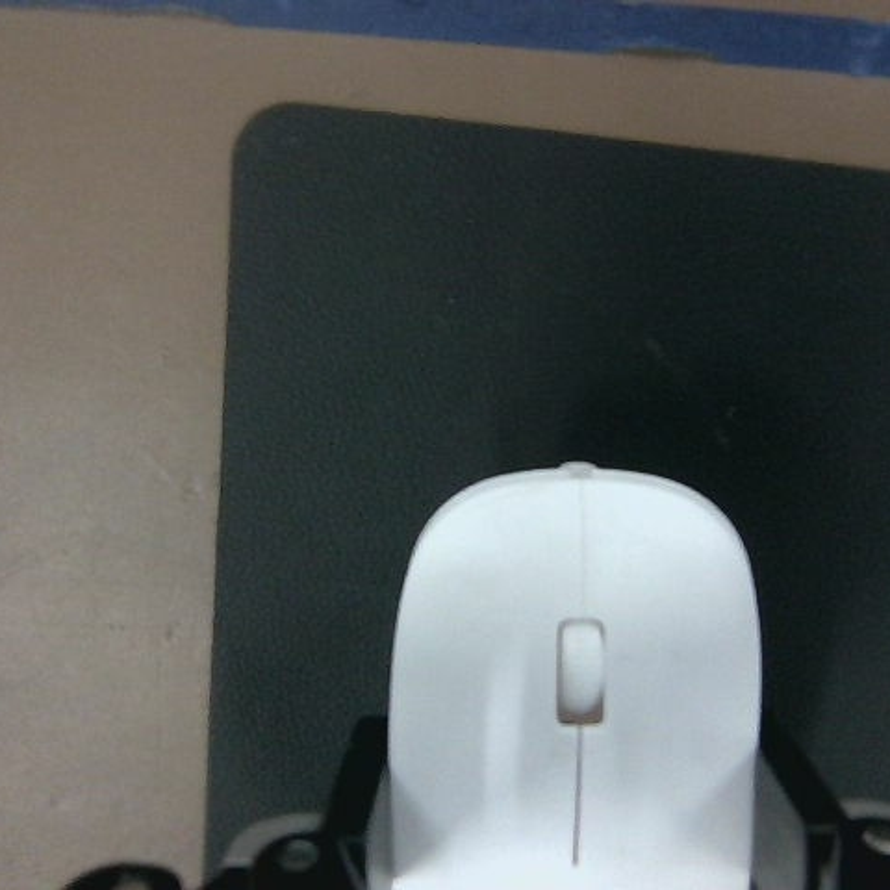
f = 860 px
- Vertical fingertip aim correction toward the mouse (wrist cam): up
